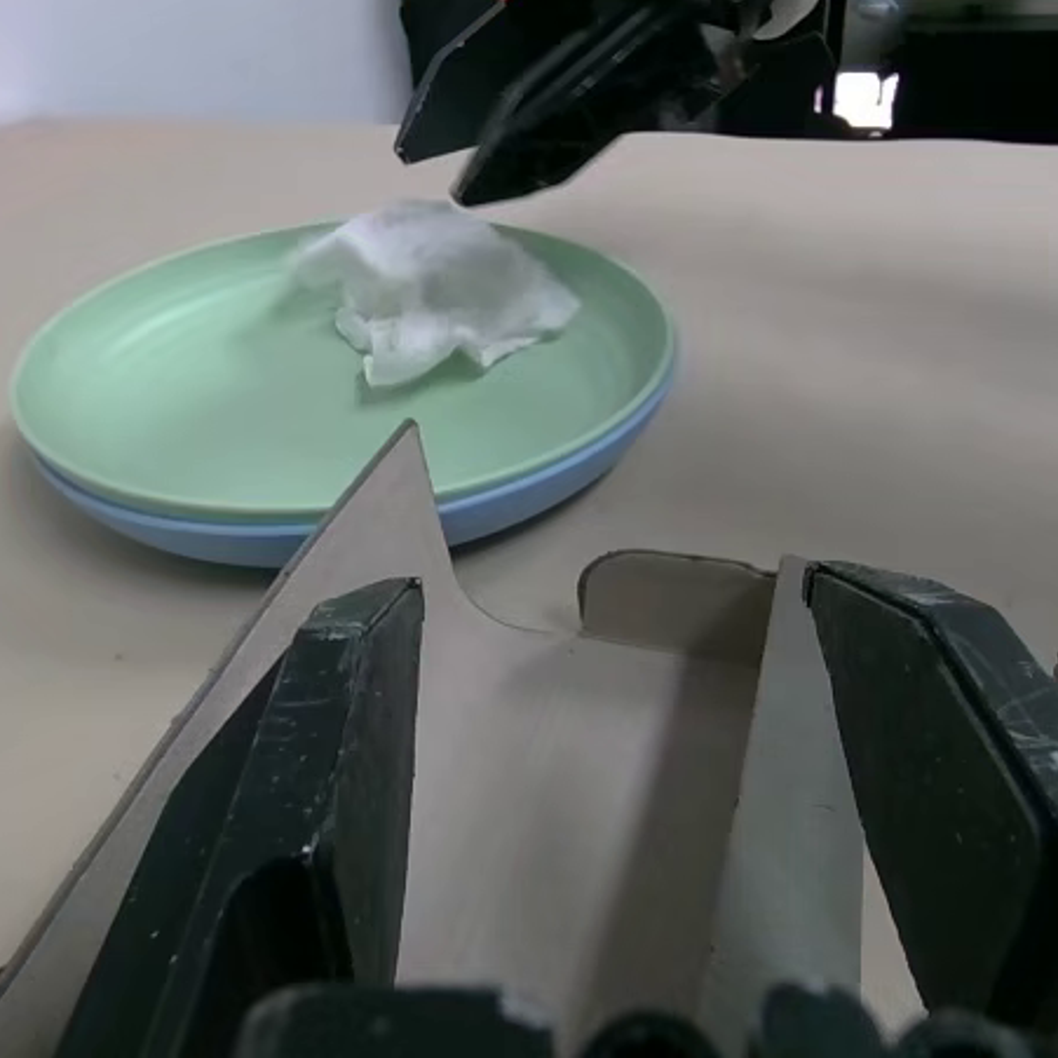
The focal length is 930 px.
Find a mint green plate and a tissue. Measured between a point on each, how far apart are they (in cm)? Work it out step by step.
Mint green plate: pixel (198, 390), depth ≈ 30.0 cm
Tissue: pixel (432, 282), depth ≈ 30.7 cm
Gap across the image ≈ 8.4 cm
Depth gap = 30.7 - 30.0 = 0.7 cm
Distance = sqrt(gap across the image^2 + depth gap^2) = sqrt(8.4^2 + 0.7^2) = 8.4 cm
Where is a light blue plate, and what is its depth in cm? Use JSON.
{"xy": [472, 517], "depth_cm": 21.9}
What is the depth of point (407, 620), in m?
0.096
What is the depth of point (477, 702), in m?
0.190
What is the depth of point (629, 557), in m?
0.185
